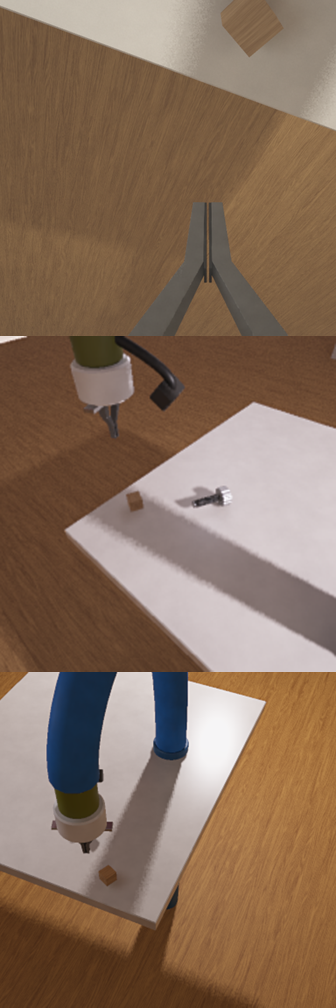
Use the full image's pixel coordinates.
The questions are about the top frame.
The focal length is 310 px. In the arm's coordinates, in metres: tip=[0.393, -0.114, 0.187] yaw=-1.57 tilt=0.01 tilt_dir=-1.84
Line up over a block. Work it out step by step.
Block: at (250, 24)
Where the gripper would land: (206, 66)
Error right in the picture ≈ 0.026 m
Error up in the picture ≈ 0.037 m
Picture right, in the arm's axes = (cos(yaw), sin(yaw)) = (cos(-1.57), sin(-1.57)) = (0.001, -1.000)
Picture up, in the arm's axes = (-sin(yaw), cos(yaw)) = (1.000, 0.001)
Move = error right · picture right + error up · picture up = 0.026 · (0.001, -1.000) + 0.037 · (1.000, 0.001) = (0.037, -0.026) m
New position = tip + move = (0.393, -0.114) + (0.037, -0.026) = (0.430, -0.140) m
Length of the move = √(0.037² + (-0.026)²) = 0.045 m
Already lined up (within 0.02 m)? 0.045 ≥ 0.02, so no
